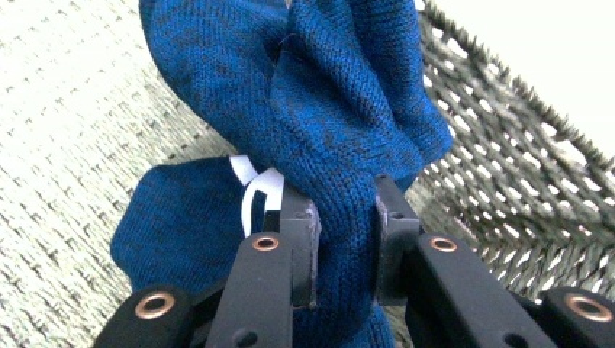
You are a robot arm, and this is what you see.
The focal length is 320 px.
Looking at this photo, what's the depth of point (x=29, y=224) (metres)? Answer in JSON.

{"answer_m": 0.178}

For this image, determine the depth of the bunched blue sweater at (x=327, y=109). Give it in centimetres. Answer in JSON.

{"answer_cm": 9.3}

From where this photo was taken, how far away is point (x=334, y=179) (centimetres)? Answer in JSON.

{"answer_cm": 8.6}

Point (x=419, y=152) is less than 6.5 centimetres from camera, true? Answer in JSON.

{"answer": false}

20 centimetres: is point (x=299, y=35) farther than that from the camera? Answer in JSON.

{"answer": false}

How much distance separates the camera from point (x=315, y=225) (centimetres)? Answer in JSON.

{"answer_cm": 8.2}

